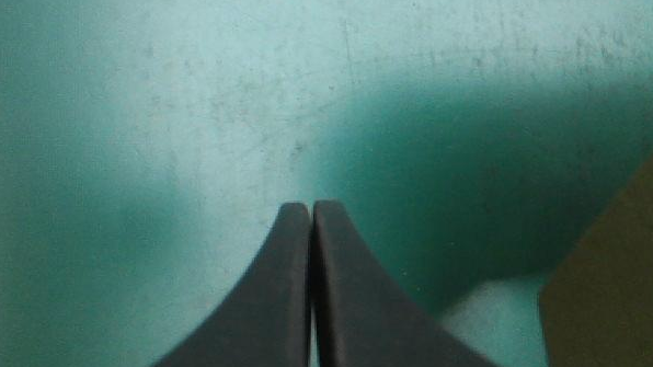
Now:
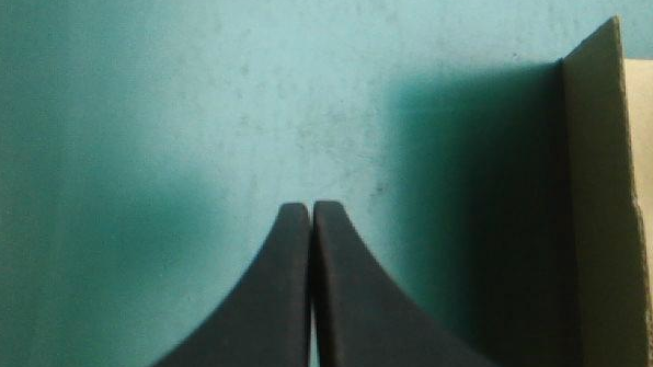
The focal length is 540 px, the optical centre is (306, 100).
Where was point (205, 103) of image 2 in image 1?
[112, 89]
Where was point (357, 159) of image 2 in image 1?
[273, 122]
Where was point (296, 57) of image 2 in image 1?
[199, 33]
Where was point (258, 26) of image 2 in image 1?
[156, 8]
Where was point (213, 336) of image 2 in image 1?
on the gripper
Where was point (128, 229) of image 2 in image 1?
[52, 219]
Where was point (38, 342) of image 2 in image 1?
out of view
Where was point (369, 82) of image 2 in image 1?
[275, 48]
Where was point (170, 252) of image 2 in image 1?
[97, 235]
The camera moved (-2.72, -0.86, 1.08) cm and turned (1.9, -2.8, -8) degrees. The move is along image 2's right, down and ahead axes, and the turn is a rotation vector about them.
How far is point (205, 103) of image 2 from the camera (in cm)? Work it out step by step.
Same point in image 1: (112, 89)
Lens distortion: small
With the camera's turn undone = (112, 89) rotated by (-1.9, 2.8, 8) degrees = (143, 82)
Shift in x = 143 - 205 = -62 px
Pixels from centre = 143 - 306 = -163 px
Depth = (focal length · move right - pixels from centre · move ahead) / shift = (540 · (-2.72) - (-163) · 1.08) / (-62) = (-1468.8 - (-176.04)) / (-62) = -1292.76 / (-62) = 20.9 cm
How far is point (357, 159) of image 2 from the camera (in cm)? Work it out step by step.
Same point in image 1: (273, 122)
Lens distortion: small
With the camera's turn undone = (273, 122) rotated by (-1.9, 2.8, 8) degrees = (295, 137)
Shift in x = 295 - 357 = -62 px
Pixels from centre = 295 - 306 = -11 px
Depth = (focal length · move right - pixels from centre · move ahead) / shift = (540 · (-2.72) - (-11) · 1.08) / (-62) = (-1468.8 - (-11.88)) / (-62) = -1456.92 / (-62) = 23.5 cm
